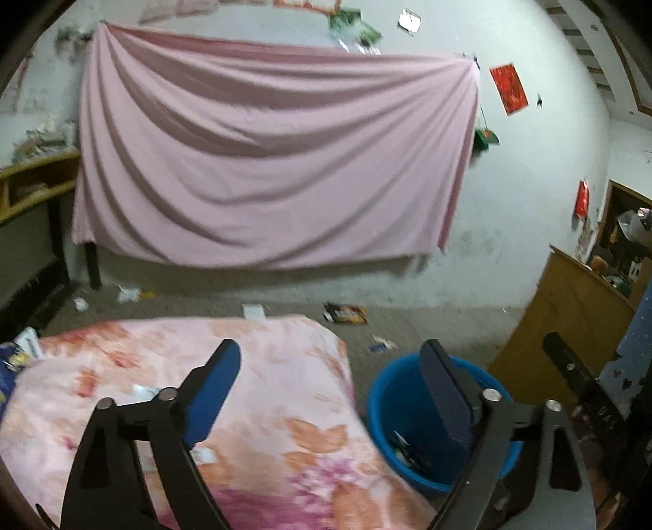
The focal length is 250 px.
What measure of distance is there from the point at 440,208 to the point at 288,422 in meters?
1.154

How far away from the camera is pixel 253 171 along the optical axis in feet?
2.902

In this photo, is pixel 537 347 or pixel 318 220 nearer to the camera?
pixel 537 347

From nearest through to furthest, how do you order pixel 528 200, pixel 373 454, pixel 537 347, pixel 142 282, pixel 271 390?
pixel 373 454
pixel 271 390
pixel 537 347
pixel 142 282
pixel 528 200

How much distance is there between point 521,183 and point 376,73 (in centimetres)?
122.1

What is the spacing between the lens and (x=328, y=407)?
23.4 cm

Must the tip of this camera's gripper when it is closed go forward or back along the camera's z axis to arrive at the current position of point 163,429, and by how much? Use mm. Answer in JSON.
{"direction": "back", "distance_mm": 80}

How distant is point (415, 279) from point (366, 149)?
78.1cm

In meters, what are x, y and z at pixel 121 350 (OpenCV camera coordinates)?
(-0.252, 0.092, 0.219)

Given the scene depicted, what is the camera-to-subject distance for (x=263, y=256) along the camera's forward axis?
1002mm

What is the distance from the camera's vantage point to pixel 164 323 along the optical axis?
27.9 cm

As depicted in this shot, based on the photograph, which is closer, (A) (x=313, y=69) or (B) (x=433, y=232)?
(A) (x=313, y=69)

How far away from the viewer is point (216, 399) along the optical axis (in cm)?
8.0

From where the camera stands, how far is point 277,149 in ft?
2.840

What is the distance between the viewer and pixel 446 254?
134.8 cm

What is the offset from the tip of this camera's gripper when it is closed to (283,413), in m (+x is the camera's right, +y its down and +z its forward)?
(-0.043, 0.104, 0.090)

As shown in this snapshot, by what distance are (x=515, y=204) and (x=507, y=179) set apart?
212 mm

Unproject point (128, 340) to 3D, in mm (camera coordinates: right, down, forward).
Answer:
(-251, 82, 233)

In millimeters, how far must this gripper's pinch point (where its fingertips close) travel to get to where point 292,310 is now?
1106

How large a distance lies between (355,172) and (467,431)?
1037 mm

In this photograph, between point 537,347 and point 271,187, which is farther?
point 271,187

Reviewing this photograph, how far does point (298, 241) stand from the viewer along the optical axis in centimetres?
101.8

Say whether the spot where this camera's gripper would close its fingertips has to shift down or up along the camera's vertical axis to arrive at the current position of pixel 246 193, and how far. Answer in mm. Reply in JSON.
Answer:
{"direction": "up", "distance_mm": 352}

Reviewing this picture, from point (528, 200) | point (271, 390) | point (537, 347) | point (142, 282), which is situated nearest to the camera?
point (271, 390)

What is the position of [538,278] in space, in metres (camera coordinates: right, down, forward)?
(1.979, 0.036, 1.733)

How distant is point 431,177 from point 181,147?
3.545 ft

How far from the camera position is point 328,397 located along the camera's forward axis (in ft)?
0.809
